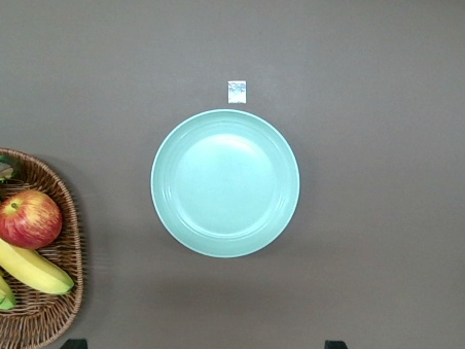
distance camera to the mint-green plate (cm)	54.8
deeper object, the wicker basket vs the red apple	wicker basket
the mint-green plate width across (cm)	19.6
